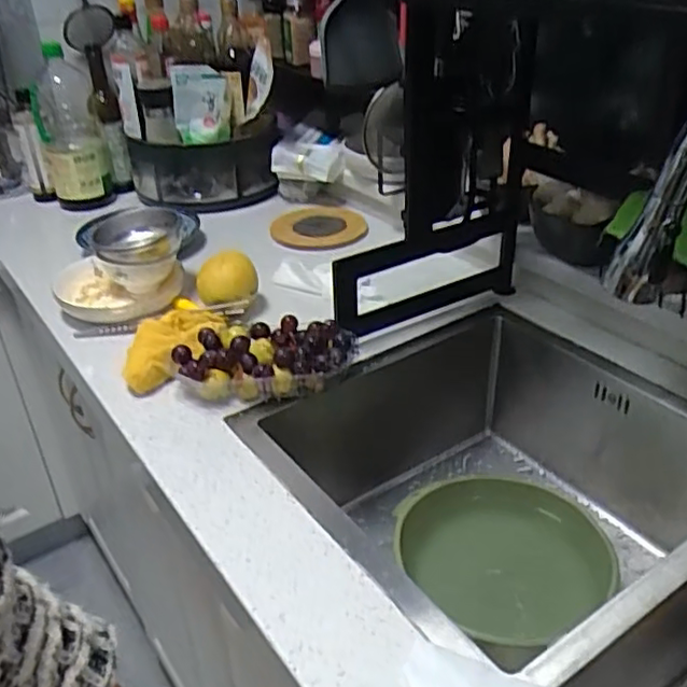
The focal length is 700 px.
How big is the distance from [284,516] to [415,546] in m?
0.220

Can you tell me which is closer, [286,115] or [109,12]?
[109,12]

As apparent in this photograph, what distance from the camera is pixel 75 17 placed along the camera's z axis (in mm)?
1195

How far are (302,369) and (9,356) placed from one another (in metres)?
0.838

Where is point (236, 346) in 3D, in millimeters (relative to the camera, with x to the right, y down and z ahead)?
(-122, 3, 795)

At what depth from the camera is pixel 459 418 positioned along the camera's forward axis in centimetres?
98.1

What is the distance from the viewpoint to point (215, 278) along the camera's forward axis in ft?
3.016

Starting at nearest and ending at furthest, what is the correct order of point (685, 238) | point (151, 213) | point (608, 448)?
point (685, 238) < point (608, 448) < point (151, 213)

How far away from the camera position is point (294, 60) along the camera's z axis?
120.1cm

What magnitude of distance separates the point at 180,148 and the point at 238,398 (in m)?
0.595

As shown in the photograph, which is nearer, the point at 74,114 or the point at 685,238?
the point at 685,238

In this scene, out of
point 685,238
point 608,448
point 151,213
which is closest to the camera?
point 685,238

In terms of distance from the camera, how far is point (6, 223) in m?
1.356

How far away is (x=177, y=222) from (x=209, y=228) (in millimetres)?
303

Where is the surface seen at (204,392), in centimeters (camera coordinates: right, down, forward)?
(-15.7, 5.5, 78.7)

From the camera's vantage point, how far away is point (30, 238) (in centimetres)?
134.4

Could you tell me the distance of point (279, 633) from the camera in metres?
0.545

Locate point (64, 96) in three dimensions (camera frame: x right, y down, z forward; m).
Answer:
(-0.481, -0.426, 1.205)

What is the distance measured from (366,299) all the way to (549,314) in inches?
9.76

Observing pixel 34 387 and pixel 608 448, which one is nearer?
pixel 608 448

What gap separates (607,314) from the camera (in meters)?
0.884

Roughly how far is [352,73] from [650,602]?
56.1 cm

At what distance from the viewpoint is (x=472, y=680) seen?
50.6cm
